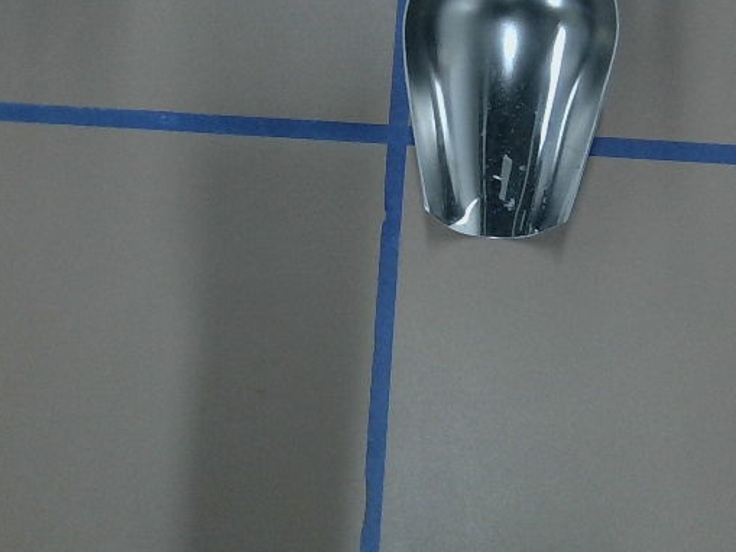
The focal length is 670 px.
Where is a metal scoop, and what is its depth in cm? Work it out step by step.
Location: (509, 75)
Endpoints: (403, 40), (614, 55)
Span in pixels = √((614 - 403)² + (55 - 40)²) = 212 px
Actual span ≈ 9.7 cm
Depth = focal length × actual span / span in pixels = 670 × 9.7 / 212 = 30.7 cm
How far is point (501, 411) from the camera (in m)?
0.34
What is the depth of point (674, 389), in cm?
33.9
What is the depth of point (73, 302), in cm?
35.4
